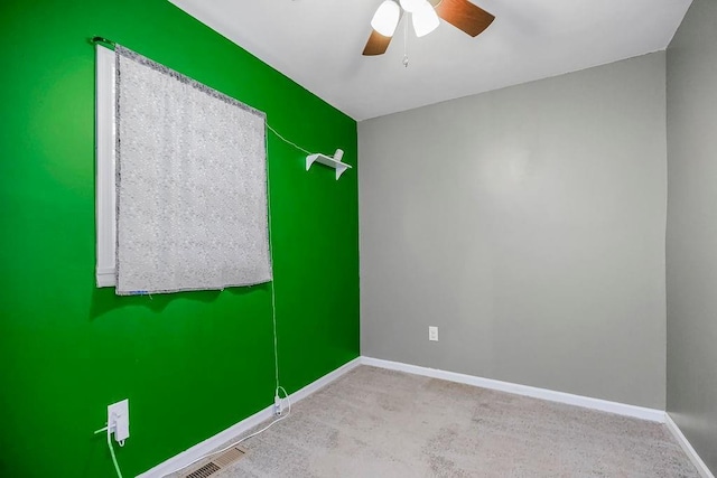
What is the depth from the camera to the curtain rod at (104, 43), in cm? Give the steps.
Opposite edges: (91, 38), (115, 45)
True size across the line of sight ≈ 10.6 cm
Size in the image = √((115 - 91)² + (45 - 38)²) = 25 px
Focal length ≈ 320 px
Depth = focal length · true size / size in the image = 320 · 10.6 / 25 = 135.7 cm
